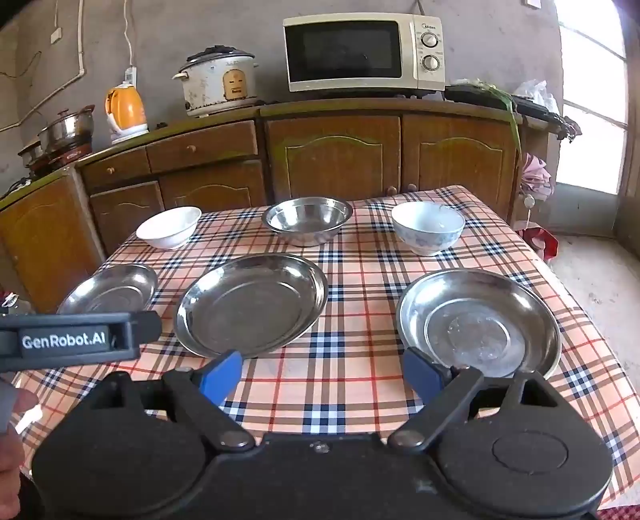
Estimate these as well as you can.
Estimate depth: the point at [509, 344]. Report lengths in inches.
12.0 inches, roughly.
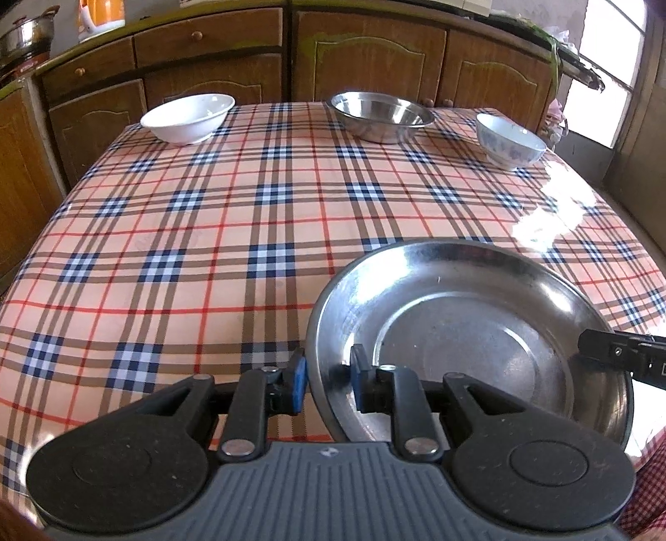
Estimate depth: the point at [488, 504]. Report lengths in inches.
1.6 inches, roughly.
